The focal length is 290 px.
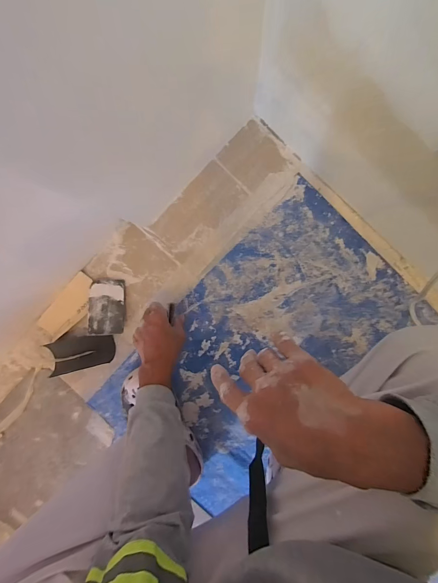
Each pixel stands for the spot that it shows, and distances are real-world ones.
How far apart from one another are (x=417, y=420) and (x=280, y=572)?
18.2 cm

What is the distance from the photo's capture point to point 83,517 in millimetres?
385

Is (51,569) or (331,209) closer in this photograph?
(51,569)

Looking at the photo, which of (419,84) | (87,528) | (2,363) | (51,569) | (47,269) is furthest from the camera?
(2,363)

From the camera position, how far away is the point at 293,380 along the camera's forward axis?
233 mm

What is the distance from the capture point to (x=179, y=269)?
0.592 metres

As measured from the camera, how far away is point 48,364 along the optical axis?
0.636 meters

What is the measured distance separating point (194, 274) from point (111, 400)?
0.334m

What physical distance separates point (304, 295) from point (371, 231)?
0.583 ft

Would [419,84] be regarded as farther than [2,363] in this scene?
No

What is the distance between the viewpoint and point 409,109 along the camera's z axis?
280 mm

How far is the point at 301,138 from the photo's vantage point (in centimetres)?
50.1

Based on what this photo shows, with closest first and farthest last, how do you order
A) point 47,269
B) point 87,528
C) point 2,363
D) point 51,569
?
point 51,569
point 87,528
point 47,269
point 2,363

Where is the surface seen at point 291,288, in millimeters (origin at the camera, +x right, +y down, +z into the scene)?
(148, -5, 582)

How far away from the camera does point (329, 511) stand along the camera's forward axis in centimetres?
32.7

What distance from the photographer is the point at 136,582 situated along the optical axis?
261mm

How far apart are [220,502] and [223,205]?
25.72 inches

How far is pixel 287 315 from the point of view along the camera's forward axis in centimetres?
59.3

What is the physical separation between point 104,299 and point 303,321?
41.3cm

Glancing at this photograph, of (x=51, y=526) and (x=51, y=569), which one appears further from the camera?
(x=51, y=526)

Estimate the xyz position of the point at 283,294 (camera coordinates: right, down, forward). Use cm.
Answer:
(13.2, 0.5, 58.8)

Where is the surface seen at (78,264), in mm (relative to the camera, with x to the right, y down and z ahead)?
(-287, -55, 587)

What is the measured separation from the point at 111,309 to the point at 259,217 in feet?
1.164
